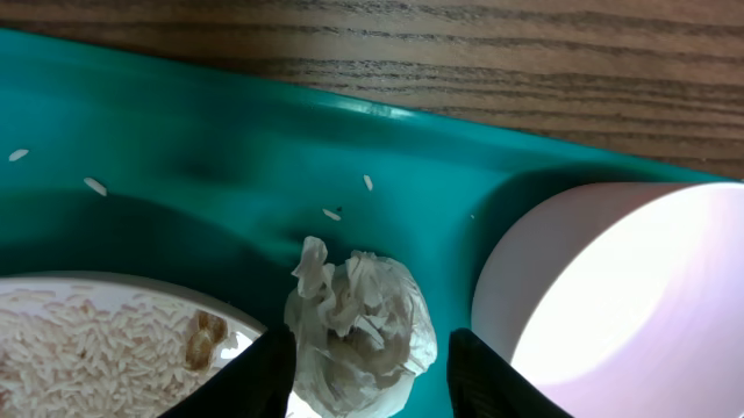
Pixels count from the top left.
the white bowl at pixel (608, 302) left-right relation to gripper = right
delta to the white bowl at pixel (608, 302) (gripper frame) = 4.2 inches to the right, 1.6 inches down, 2.5 inches forward
